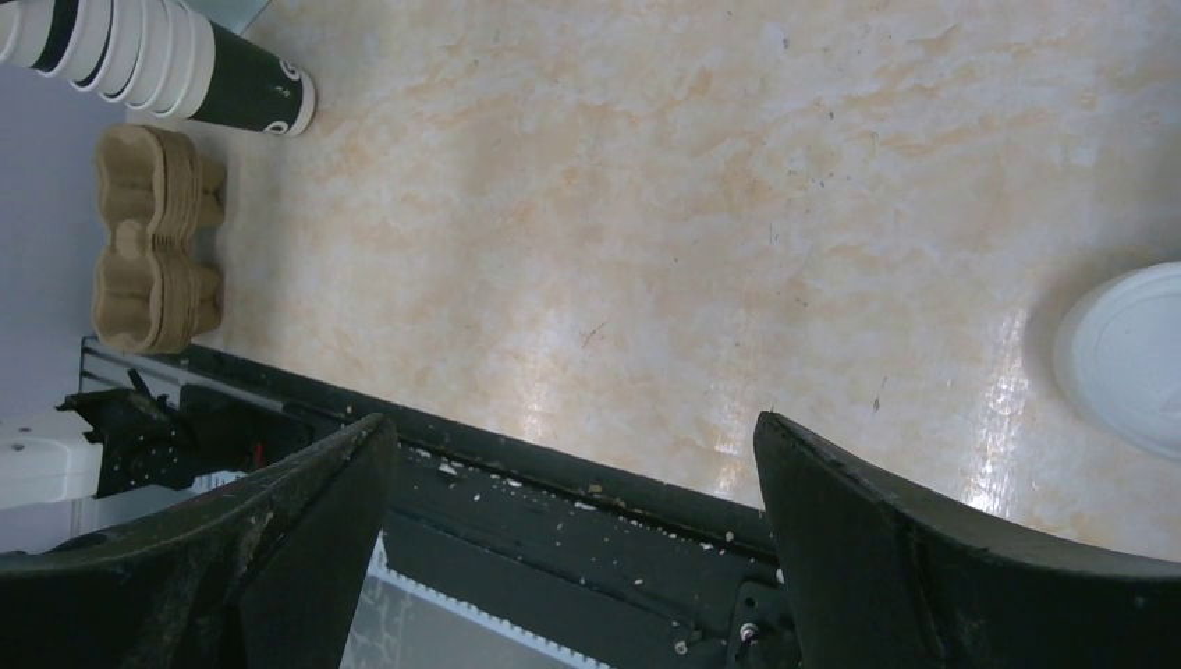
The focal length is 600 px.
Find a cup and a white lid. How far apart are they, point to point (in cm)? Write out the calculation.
Cup: pixel (248, 91), depth ≈ 49.0 cm
White lid: pixel (1117, 347), depth ≈ 28.8 cm
Offset across the image ≈ 57.5 cm
Depth offset = 49.0 − 28.8 = 20.2 cm
Distance = √(offset across the image² + depth offset²) = √(57.5² + 20.2²) = 60.9 cm
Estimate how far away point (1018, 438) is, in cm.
34.0
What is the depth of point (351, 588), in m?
0.118
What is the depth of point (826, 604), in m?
0.105
